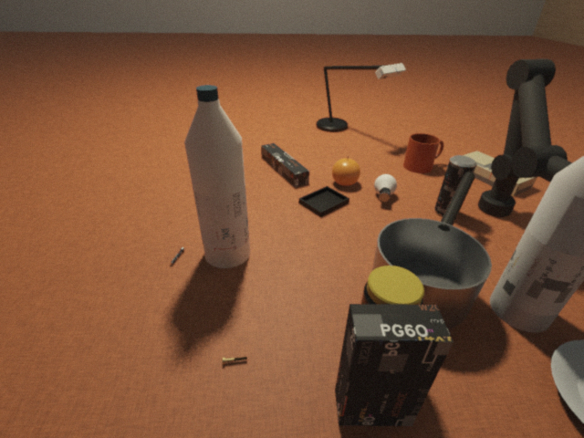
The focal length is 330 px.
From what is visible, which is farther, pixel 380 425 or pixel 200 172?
pixel 200 172

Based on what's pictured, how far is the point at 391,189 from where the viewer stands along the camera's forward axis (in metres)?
0.801

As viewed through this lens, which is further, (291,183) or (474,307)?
(291,183)

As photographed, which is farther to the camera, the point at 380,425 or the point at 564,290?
the point at 564,290

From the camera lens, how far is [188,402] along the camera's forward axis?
0.423 metres

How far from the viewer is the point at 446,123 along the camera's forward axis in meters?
1.278

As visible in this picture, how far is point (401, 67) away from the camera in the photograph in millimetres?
953

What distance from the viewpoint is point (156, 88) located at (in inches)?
64.23

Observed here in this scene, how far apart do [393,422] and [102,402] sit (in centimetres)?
36.1

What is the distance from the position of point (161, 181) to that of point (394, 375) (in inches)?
29.61

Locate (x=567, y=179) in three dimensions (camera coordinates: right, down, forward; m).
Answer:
(0.339, -0.049, 0.413)

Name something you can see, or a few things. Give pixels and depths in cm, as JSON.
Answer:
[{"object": "bottle", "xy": [218, 182], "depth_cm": 51.6}, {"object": "pot", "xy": [439, 257], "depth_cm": 61.9}, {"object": "mug", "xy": [422, 152], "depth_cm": 90.6}, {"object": "bulb", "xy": [385, 186], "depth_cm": 79.6}]

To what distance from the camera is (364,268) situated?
626mm

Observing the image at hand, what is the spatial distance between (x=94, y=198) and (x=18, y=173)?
0.943 ft

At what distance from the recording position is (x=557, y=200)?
422mm

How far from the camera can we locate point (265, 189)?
2.814 ft

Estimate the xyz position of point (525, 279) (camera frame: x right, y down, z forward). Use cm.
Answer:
(33.7, 8.8, 48.3)

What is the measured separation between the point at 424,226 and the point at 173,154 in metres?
0.759
